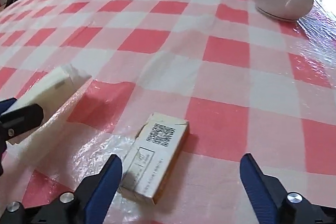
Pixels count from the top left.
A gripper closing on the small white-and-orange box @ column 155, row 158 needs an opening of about 3.2 cm.
